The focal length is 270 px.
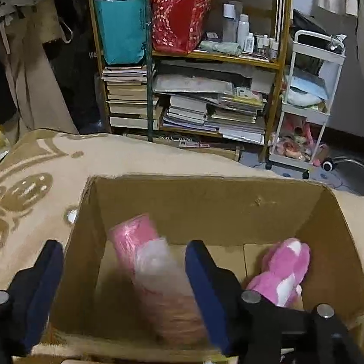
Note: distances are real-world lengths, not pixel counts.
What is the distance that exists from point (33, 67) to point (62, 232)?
2.658 feet

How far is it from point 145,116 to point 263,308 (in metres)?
1.013

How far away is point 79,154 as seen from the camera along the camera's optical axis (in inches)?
17.36

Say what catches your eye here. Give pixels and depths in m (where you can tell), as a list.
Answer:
- plain brown cardboard box [215, 206]: 0.265 m
- pink roll [155, 275]

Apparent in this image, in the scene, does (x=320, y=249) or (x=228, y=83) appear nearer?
(x=320, y=249)

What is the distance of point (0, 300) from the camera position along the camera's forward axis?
6.0 centimetres

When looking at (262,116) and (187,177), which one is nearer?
(187,177)

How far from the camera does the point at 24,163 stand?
0.430 meters

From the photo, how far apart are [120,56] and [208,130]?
44.9 cm

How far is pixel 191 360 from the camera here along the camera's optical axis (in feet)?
0.698

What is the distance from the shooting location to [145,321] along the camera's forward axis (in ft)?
0.800

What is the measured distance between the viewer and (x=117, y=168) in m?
0.420

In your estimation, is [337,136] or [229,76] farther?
[337,136]

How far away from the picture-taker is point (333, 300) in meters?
0.210

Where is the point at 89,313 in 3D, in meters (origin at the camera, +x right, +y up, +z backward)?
(-0.086, -0.132, -0.229)

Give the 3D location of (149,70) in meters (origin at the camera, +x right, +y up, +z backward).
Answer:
(-0.095, 0.368, -0.816)

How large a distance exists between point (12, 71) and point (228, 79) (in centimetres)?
82.8

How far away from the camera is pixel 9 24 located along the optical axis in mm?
639
